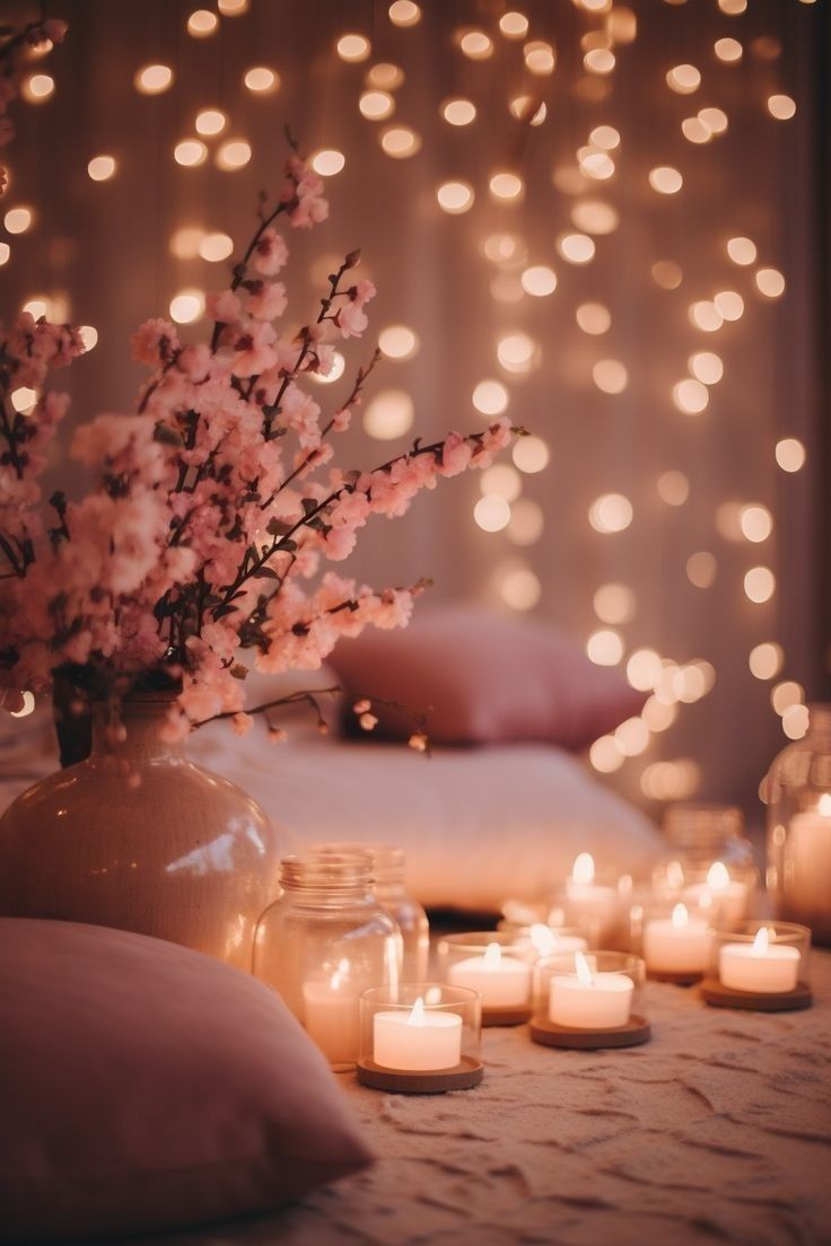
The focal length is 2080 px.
### Is the wooden candle coaster at (421, 1079) less than 50 centimetres away from where the picture was taken?
no

### Is the glass jar candle at (326, 946) less than 90 centimetres away from where the picture was taken?
no

### Is the white pillow at (438, 810) less than 100 centimetres away from where the picture was taken?
no

### Is the glass votive holder at (420, 1038) less than 290 centimetres away from where the picture was taken?
yes

